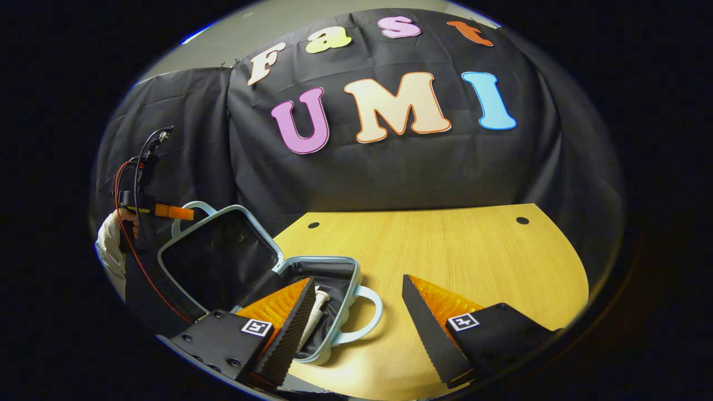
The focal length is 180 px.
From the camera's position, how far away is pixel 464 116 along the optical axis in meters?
0.519

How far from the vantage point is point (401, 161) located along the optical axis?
66.7 cm

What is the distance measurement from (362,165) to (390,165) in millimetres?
111

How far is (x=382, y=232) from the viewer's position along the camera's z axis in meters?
0.627

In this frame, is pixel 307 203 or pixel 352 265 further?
pixel 307 203

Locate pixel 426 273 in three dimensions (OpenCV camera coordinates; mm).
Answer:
(180, 200, 401)

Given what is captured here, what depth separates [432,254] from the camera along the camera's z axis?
0.467 m

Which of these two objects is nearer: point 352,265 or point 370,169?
point 352,265

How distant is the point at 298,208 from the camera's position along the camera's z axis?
2.975ft

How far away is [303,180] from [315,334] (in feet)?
2.352

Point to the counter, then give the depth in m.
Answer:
[457,250], 0.451 m

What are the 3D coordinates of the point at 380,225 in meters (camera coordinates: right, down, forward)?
(0.092, 0.089, 0.682)

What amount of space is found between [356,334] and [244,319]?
0.900ft

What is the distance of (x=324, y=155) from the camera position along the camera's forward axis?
0.733 meters

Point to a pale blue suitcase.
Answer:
[334,311]

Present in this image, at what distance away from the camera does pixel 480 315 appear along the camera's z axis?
0.205 ft

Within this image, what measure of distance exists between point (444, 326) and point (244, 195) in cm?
107.2

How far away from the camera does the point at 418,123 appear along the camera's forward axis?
586 mm

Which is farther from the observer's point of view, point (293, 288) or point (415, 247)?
point (415, 247)
